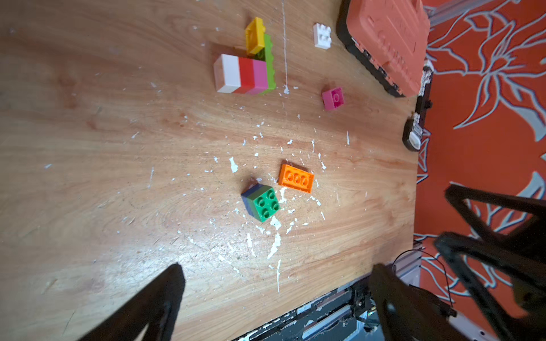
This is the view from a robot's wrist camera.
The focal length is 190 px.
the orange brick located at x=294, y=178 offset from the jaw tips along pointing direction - 20.0 centimetres.
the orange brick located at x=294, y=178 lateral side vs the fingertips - Right.
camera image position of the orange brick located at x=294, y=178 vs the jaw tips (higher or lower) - Higher.
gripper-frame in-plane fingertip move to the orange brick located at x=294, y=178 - Right by 3.0 centimetres; down by 6.7 centimetres.
